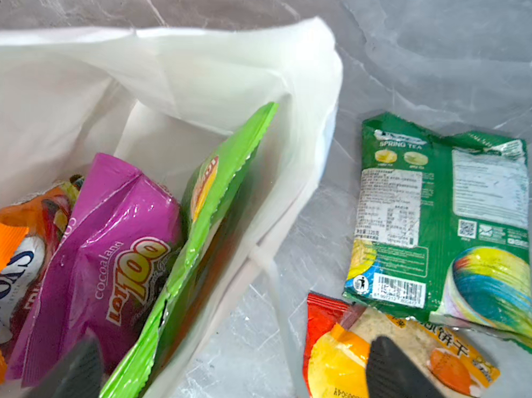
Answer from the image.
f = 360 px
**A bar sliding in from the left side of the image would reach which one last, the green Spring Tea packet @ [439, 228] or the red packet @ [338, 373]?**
the green Spring Tea packet

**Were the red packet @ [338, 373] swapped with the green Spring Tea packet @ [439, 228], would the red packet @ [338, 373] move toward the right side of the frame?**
yes

